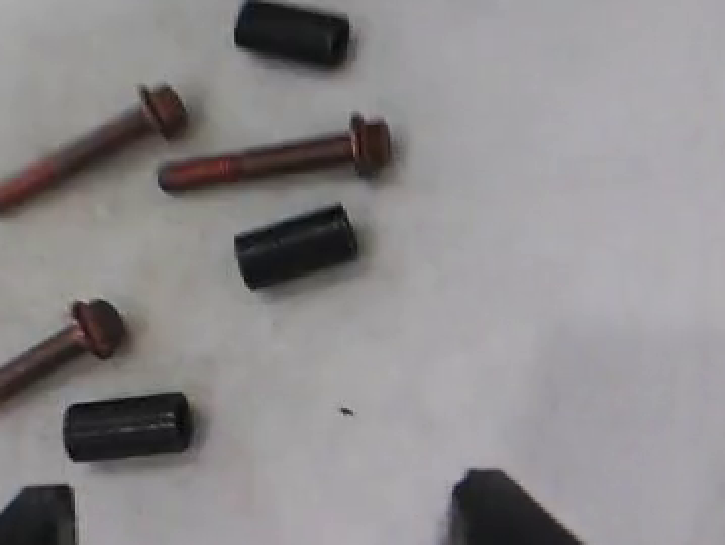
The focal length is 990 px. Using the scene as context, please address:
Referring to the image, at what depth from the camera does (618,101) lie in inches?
11.69

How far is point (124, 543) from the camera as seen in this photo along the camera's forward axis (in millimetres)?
272

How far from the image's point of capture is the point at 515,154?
0.30m

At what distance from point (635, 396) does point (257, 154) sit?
0.415ft

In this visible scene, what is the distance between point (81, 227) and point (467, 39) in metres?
0.13

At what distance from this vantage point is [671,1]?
30.5 cm

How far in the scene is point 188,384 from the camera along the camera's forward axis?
28.4 cm

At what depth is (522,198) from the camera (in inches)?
11.45

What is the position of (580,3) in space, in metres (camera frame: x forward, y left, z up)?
(0.309, -0.065, 0.081)

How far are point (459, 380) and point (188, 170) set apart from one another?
103 millimetres

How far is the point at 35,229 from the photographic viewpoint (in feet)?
1.00

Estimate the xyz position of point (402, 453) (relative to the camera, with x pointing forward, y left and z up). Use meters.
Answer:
(0.271, -0.011, -0.049)

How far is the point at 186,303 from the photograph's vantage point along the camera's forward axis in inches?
11.52

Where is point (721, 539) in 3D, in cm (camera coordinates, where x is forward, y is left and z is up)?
(25.6, -8.8, -6.6)

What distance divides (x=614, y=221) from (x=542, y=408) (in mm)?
57

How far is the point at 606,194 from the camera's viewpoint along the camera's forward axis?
11.35 inches

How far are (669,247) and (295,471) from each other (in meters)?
0.12

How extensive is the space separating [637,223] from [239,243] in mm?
111
